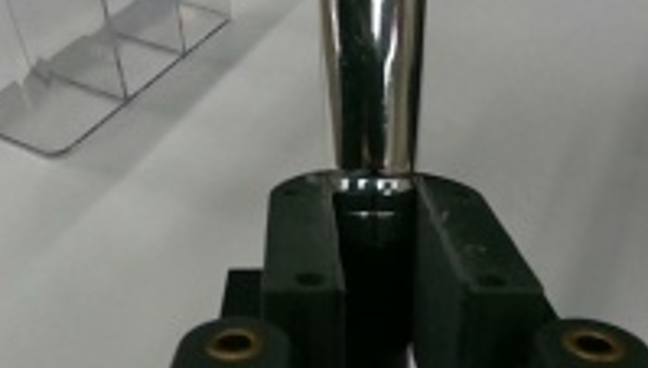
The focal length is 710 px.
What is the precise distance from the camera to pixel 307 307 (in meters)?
0.072

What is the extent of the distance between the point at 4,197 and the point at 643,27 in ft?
0.988

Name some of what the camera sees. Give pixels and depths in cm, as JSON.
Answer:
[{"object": "shiny metal ferrule", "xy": [372, 40], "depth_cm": 8.3}]

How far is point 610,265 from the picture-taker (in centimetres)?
23.7

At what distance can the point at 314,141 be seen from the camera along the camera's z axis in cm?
28.5

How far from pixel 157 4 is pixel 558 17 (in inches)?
7.78

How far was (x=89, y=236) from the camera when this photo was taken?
0.810 ft

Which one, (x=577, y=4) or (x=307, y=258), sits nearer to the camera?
(x=307, y=258)

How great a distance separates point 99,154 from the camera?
28.0 centimetres

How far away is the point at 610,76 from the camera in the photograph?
319 millimetres

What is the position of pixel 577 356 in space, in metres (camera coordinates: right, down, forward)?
(0.024, 0.016, 0.066)

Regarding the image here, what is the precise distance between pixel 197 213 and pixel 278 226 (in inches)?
6.92

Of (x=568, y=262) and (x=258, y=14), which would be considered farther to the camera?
(x=258, y=14)

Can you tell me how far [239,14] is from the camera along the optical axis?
0.361m

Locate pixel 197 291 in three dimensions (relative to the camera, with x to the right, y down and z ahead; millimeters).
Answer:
(-41, 35, 229)

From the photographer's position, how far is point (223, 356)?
0.217 ft

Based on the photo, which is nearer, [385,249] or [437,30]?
[385,249]

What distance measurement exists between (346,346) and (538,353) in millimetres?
31
